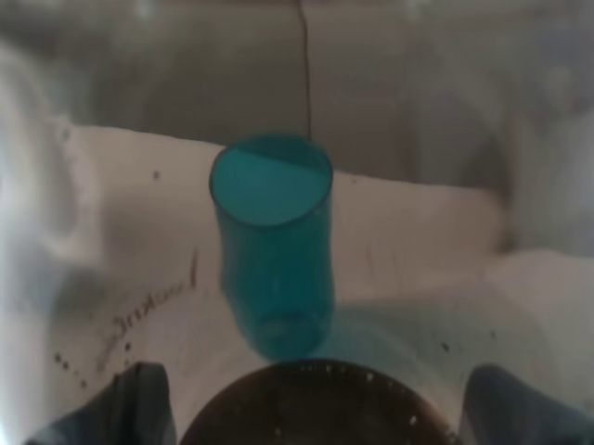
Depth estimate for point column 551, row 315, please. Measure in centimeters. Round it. 35
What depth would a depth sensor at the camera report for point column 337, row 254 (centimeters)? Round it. 39
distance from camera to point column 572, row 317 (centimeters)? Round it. 35
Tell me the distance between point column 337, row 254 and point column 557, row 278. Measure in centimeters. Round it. 14
